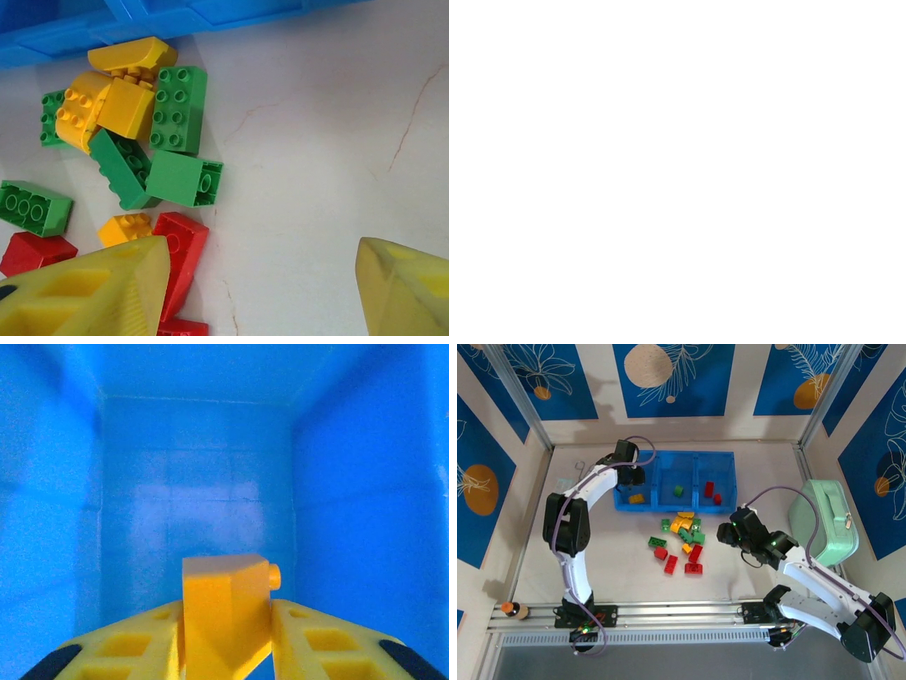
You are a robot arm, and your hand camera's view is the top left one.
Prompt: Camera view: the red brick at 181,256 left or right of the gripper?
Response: left

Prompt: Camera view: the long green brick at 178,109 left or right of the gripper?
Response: left

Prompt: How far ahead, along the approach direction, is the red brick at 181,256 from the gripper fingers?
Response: 8.8 cm

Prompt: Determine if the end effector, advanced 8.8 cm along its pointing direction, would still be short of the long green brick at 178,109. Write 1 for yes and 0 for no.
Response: 1

